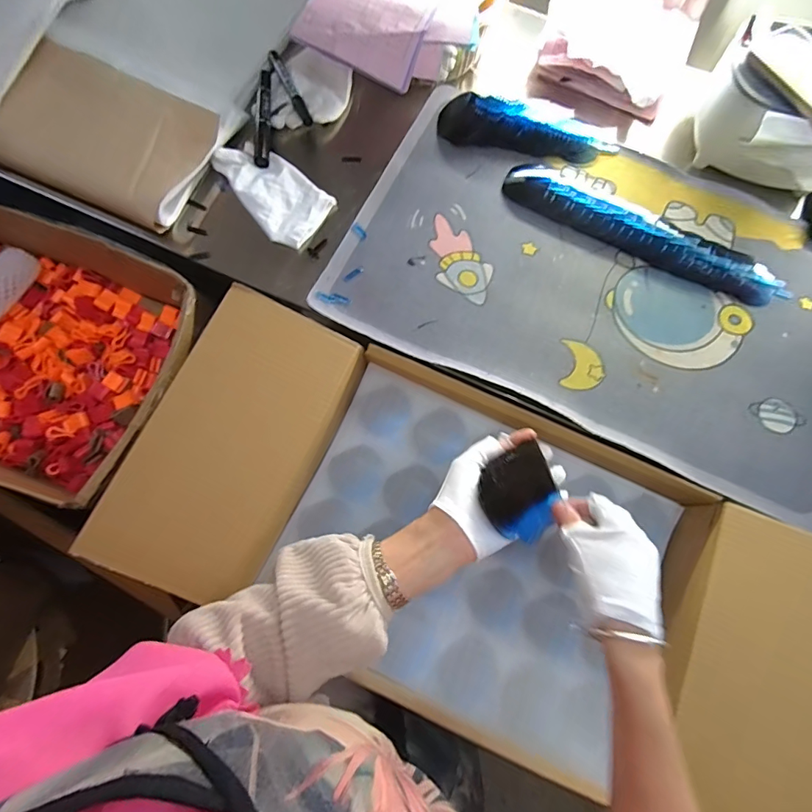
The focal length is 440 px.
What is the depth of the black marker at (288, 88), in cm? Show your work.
Edge pixels: (270, 51), (308, 127)
Physical size across the line of sight ≈ 11.1 cm
Size in pixels = √((308 - 270)² + (127 - 51)²) = 85 px
Depth = focal length · physical size / size in pixels = 440 · 11.1 / 85 = 57.5 cm
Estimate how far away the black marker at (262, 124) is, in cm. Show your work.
Edge pixels: (265, 67), (262, 169)
Physical size across the line of sight ≈ 12.9 cm
Size in pixels = √((265 - 262)² + (169 - 67)²) = 102 px
Depth = focal length · physical size / size in pixels = 440 · 12.9 / 102 = 55.6 cm
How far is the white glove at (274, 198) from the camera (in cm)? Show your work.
Edge pixels: (215, 151), (317, 231)
Physical size across the line of sight ≈ 15.8 cm
Size in pixels = √((317 - 215)² + (231 - 151)²) = 130 px
Depth = focal length · physical size / size in pixels = 440 · 15.8 / 130 = 53.5 cm
